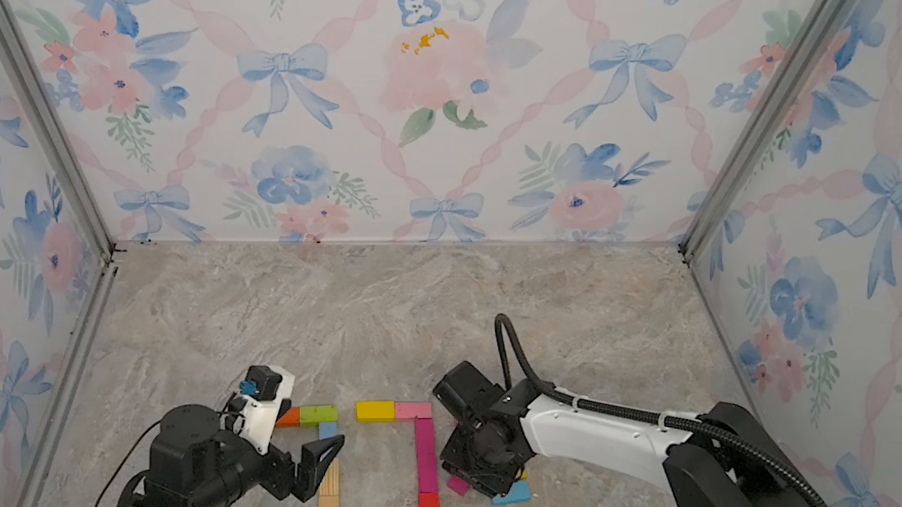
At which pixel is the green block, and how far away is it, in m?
(310, 416), 0.983 m
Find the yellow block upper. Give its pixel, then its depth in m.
(367, 412), 0.989 m
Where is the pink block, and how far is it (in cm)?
(405, 412), 99.1 cm
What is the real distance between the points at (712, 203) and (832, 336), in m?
0.363
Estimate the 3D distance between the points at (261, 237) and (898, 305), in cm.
102.4
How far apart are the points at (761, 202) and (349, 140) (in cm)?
73.2
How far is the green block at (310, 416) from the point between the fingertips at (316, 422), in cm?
22.0
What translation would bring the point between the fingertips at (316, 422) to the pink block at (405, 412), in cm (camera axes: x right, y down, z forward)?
12.7, 2.4, 22.5
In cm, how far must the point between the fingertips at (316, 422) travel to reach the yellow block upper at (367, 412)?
23.3
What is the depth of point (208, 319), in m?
1.123
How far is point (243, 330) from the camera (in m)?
1.106
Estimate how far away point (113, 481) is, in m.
0.629
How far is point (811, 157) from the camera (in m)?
0.955
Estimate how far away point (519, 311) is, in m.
1.136
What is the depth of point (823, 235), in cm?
92.6
